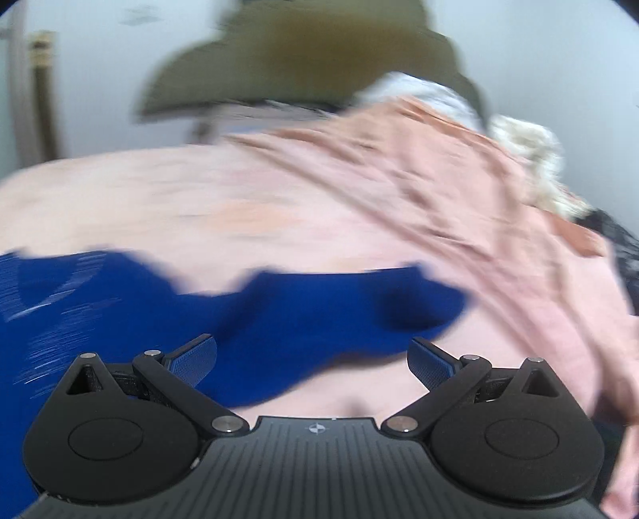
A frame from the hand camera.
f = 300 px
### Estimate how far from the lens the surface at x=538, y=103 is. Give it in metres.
1.291

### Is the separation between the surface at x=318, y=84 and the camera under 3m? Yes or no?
Yes.

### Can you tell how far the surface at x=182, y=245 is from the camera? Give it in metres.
0.317

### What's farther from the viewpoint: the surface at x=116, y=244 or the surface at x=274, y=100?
surface at x=274, y=100

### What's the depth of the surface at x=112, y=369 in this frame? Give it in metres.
0.074

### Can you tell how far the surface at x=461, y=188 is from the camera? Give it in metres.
0.457

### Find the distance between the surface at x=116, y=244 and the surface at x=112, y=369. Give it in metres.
0.307

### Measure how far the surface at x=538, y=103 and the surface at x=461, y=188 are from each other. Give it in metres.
1.715

